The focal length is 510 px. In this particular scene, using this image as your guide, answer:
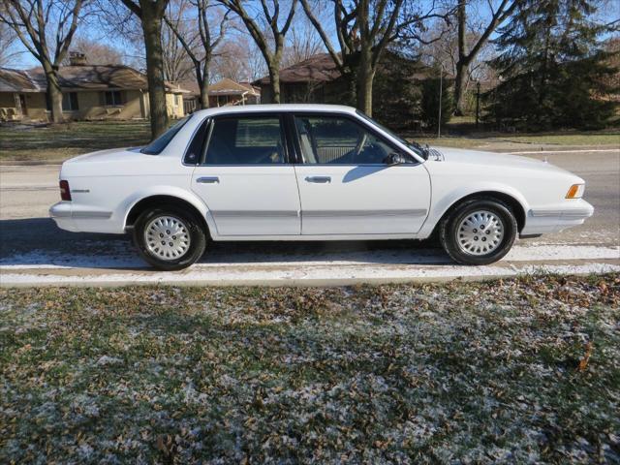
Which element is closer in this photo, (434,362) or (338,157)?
(434,362)

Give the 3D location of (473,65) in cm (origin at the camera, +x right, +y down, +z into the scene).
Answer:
(2228, -2281, 6988)

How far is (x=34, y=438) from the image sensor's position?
2518 millimetres

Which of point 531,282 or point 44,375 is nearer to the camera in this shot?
point 44,375

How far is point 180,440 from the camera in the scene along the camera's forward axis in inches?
98.4

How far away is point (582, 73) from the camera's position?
22.6m

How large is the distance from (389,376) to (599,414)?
109 centimetres

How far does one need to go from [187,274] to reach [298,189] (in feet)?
4.36

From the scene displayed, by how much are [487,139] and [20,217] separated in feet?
56.1

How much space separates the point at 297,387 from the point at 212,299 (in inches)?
59.0

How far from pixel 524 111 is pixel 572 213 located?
69.3ft

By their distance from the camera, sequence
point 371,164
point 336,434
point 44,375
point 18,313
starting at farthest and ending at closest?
point 371,164 > point 18,313 > point 44,375 > point 336,434

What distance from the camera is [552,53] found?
899 inches

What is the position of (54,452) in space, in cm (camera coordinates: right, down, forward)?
(-121, 104, 242)

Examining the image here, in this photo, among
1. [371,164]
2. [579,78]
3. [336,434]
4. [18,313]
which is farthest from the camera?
[579,78]

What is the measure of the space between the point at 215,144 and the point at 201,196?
51 centimetres

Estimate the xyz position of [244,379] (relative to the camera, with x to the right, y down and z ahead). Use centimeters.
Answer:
(-38, 86, 299)

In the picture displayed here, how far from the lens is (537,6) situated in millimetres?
22609

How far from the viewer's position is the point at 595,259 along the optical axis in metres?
5.10

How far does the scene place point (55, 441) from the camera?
2496 millimetres

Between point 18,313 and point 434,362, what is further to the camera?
point 18,313

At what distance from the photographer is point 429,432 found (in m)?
2.53

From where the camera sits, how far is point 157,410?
2.72m
